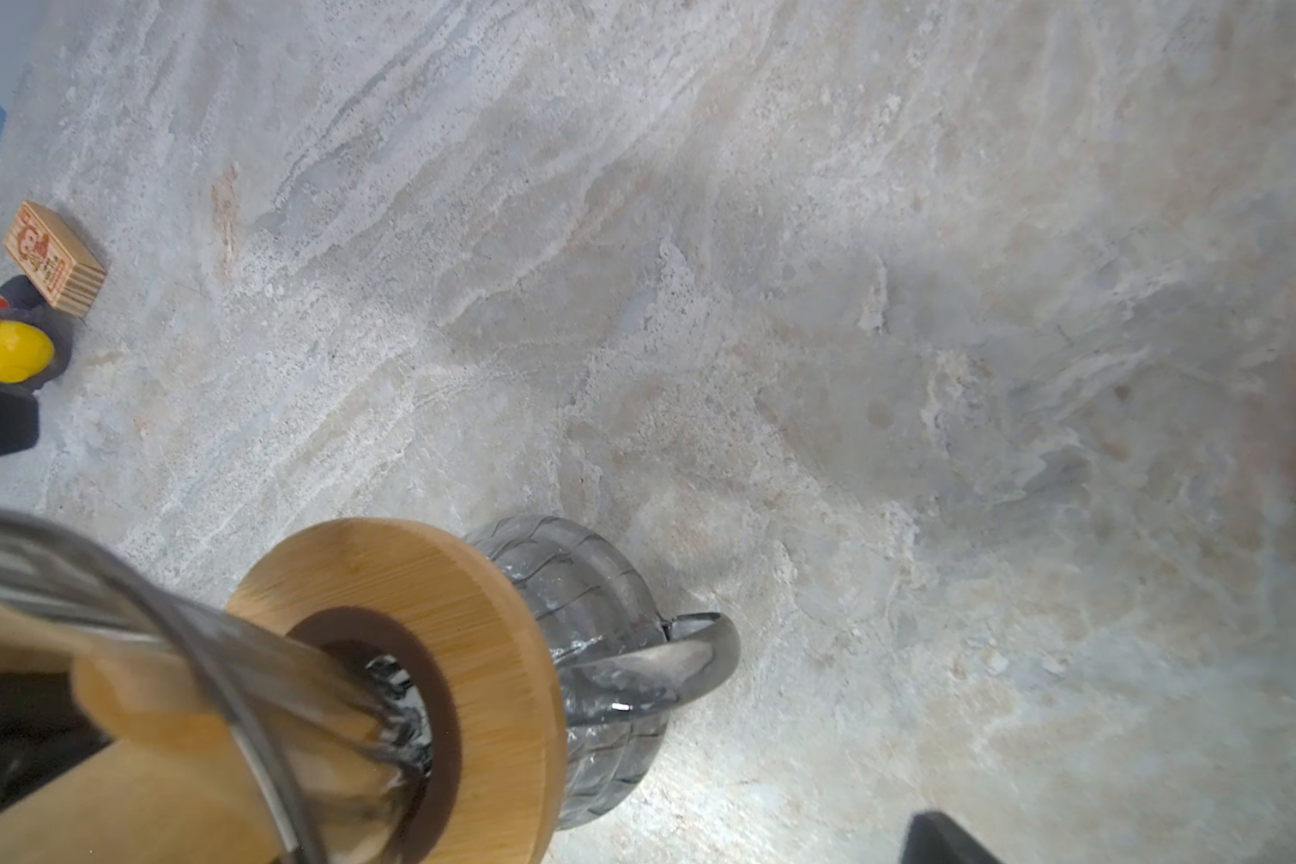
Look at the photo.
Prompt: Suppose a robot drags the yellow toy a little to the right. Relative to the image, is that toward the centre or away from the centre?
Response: toward the centre

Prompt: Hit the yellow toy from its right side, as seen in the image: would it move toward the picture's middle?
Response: no

